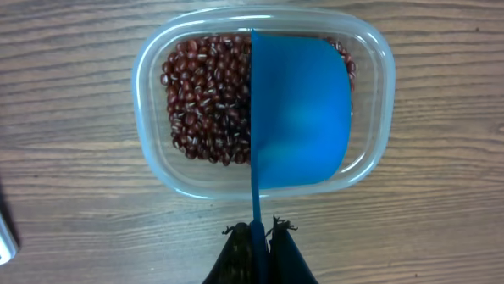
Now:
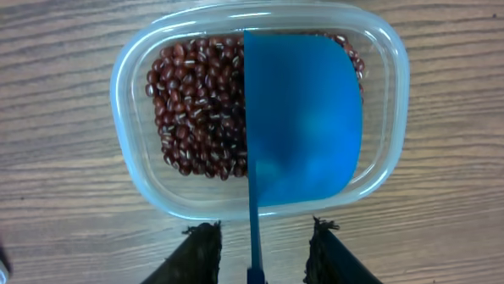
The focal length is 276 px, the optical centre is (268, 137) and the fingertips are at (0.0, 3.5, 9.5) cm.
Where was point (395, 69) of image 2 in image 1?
[383, 73]
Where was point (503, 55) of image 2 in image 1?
[485, 65]
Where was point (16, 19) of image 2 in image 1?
[43, 11]
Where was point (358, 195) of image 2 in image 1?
[346, 183]
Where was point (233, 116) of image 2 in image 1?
[236, 107]
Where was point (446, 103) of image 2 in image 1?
[432, 107]
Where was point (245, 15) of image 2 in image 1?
[251, 17]
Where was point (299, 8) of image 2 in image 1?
[299, 13]
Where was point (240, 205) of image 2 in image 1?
[241, 187]
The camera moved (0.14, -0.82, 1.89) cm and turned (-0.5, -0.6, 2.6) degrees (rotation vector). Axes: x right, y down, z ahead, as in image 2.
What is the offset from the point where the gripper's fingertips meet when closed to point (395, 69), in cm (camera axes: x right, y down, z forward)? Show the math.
Same point in image 1: (383, 73)
Lens distortion: small, but there's too little parallax to triangulate reliably
Depth by eye: about 15.1 cm
Right of the camera = (x - centre x) * depth / focal length = (395 - 268) * 15.1 / 276 = 6.9 cm
Down from the camera = (y - centre y) * depth / focal length = (69 - 137) * 15.1 / 276 = -3.7 cm
Offset = (right, down, depth) - fingertips = (6.9, -3.7, 15.1) - (0.0, 3.5, 9.5) = (6.9, -7.2, 5.6) cm
Between the fingers? no
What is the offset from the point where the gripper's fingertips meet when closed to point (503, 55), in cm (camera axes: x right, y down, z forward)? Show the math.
Same point in image 1: (485, 65)
Lens distortion: small
Corrected for the turn = (485, 65) rotated by (0.5, 0.6, -2.6) degrees = (487, 52)
Shift in x = 487 - 503 = -16 px
Pixels from centre = 487 - 268 = 219 px
Depth = (focal length * move right - pixels from centre * move ahead) / shift = (276 * 0.14 - 219 * 1.89) / (-16) = (38.64 - 413.91) / (-16) = -375.27 / (-16) = 23.5 cm
Right of the camera: about 20.3 cm
Down from the camera: about -7.0 cm
Offset = (right, down, depth) - fingertips = (20.3, -7.0, 23.5) - (0.0, 3.5, 9.5) = (20.3, -10.5, 14.0) cm
Between the fingers? no
